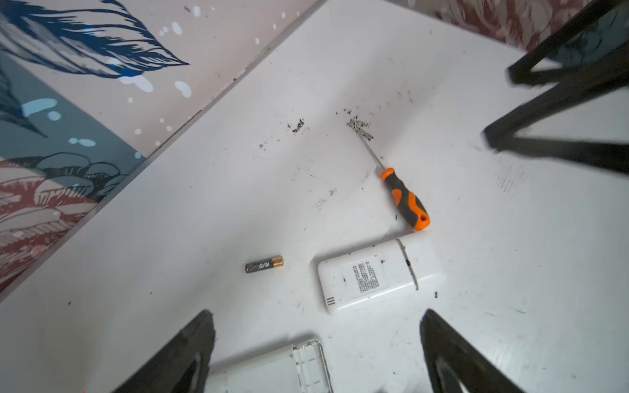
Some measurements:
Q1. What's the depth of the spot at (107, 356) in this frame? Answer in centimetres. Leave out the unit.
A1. 24.2

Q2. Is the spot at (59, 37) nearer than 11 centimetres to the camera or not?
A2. no

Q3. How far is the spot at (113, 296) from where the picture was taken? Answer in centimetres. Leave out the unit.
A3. 26.4

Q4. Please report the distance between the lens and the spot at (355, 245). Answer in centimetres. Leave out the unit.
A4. 27.3

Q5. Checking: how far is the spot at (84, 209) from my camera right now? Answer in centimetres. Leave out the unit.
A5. 32.6

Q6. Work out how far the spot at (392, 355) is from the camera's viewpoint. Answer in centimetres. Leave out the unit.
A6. 22.9

